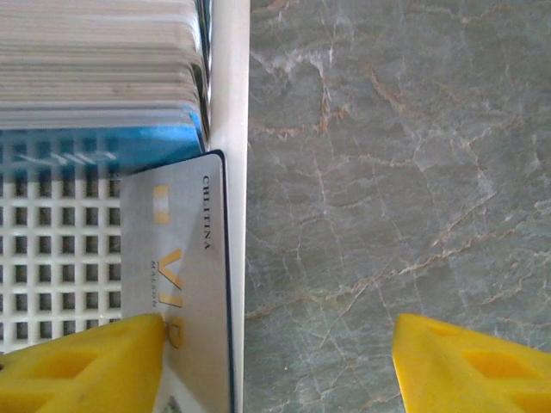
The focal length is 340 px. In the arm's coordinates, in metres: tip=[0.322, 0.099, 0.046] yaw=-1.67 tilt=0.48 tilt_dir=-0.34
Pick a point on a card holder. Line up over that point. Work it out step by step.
Card holder: at (231, 86)
Where the gripper would land: (268, 298)
Gap right in the picture: about -0.013 m
Gap up in the picture: about 0.064 m
Picture right, in the arm's axes = (cos(yaw), sin(yaw)) = (cos(-1.67), sin(-1.67)) = (-0.099, -0.995)
Picture up, in the arm's axes = (-sin(yaw), cos(yaw)) = (0.995, -0.099)
Move = gap right * picture right + gap up * picture up = -0.013 * (-0.099, -0.995) + 0.064 * (0.995, -0.099) = (0.065, 0.007) m
Goal = tip + move = (0.322, 0.099) + (0.065, 0.007) = (0.387, 0.106) m
Length of the move = sqrt(0.065^2 + 0.007^2) = 0.065 m
Lined up before the move (within 0.02 m)? 0.065 >= 0.02, so no
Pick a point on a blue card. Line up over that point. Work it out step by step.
Blue card: at (95, 145)
Where the gripper would land: (268, 298)
Gap right in the picture: about -0.045 m
Gap up in the picture: about 0.049 m
Picture right, in the arm's axes = (cos(yaw), sin(yaw)) = (cos(-1.67), sin(-1.67)) = (-0.099, -0.995)
Picture up, in the arm's axes = (-sin(yaw), cos(yaw)) = (0.995, -0.099)
Move = gap right * picture right + gap up * picture up = -0.045 * (-0.099, -0.995) + 0.049 * (0.995, -0.099) = (0.053, 0.040) m
Goal = tip + move = (0.322, 0.099) + (0.053, 0.040) = (0.375, 0.139) m
Length of the move = sqrt(0.053^2 + 0.040^2) = 0.066 m
Lined up before the move (within 0.02 m)? 0.066 >= 0.02, so no
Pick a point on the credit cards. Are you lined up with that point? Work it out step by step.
Credit cards: at (99, 60)
Where the gripper would land: (268, 298)
Gap right in the picture: about -0.038 m
Gap up in the picture: about 0.063 m
Picture right, in the arm's axes = (cos(yaw), sin(yaw)) = (cos(-1.67), sin(-1.67)) = (-0.099, -0.995)
Picture up, in the arm's axes = (-sin(yaw), cos(yaw)) = (0.995, -0.099)
Move = gap right * picture right + gap up * picture up = -0.038 * (-0.099, -0.995) + 0.063 * (0.995, -0.099) = (0.066, 0.032) m
Goal = tip + move = (0.322, 0.099) + (0.066, 0.032) = (0.388, 0.131) m
Length of the move = sqrt(0.066^2 + 0.032^2) = 0.073 m
Lined up (within 0.02 m)? 0.073 >= 0.02, so no
